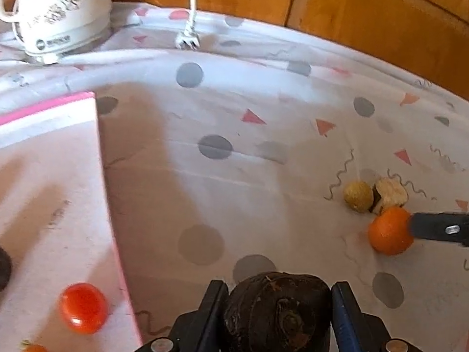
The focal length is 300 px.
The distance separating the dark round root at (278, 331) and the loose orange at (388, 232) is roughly 0.154 m.
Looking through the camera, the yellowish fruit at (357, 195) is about 0.250 m away.
